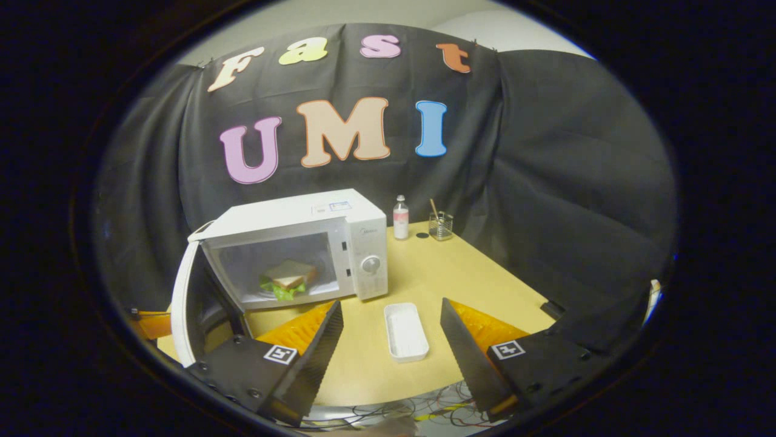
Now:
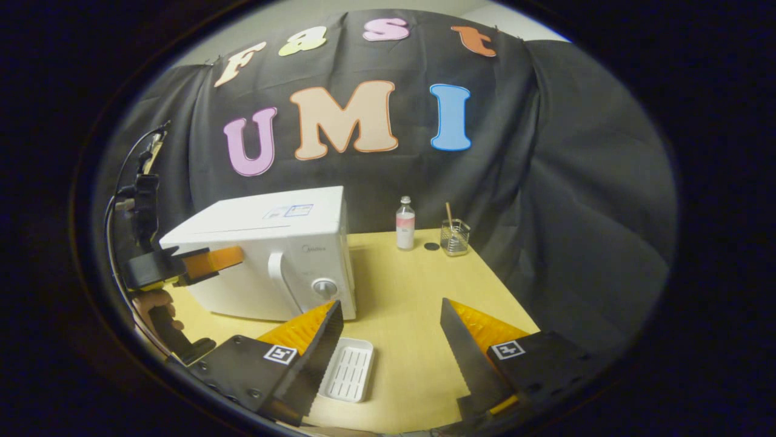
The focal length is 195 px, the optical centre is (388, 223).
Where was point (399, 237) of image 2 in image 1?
[397, 229]
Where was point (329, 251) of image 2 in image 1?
[379, 232]
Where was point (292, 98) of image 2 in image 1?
[299, 109]
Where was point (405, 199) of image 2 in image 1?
[400, 197]
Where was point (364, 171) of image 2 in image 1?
[362, 176]
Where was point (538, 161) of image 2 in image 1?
[500, 161]
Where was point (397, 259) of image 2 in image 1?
[397, 247]
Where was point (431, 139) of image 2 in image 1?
[416, 147]
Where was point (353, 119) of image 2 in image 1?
[354, 130]
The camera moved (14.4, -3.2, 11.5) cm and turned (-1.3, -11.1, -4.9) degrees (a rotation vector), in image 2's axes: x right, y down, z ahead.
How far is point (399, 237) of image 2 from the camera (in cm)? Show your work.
Same point in image 1: (397, 229)
Lens distortion: small
Without the rotation = (397, 229) rotated by (1.3, 11.1, 4.9) degrees = (435, 227)
Disparity in x = 435 - 399 = 36 px
Pixels from centre = 435 - 388 = 47 px
Depth = (focal length * move right - pixels from centre * move ahead) / disparity = (195 * 14.4 - 47 * 11.5) / 36 = (2808 - 540.5) / 36 = 2267.5 / 36 = 63.0 cm
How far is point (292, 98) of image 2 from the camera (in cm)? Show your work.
Same point in image 1: (299, 109)
Lens distortion: too large to triangulate
Depth ~ 49.1 cm
